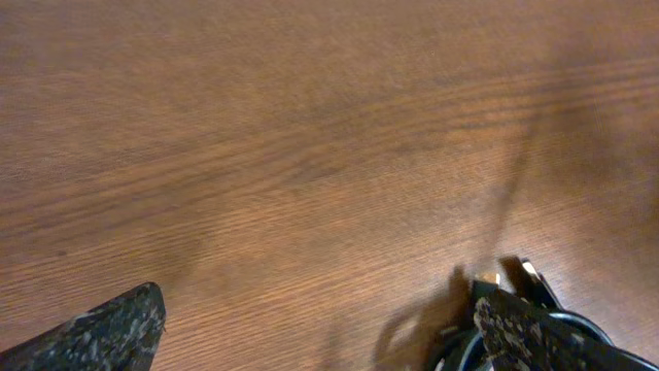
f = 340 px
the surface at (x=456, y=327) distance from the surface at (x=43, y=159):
253 mm
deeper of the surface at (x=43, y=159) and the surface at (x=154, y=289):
the surface at (x=43, y=159)
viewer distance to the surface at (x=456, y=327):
199 mm
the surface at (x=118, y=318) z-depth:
73 mm
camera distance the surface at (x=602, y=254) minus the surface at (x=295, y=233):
36 mm
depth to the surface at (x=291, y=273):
189 mm
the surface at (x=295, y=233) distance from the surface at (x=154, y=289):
110 mm
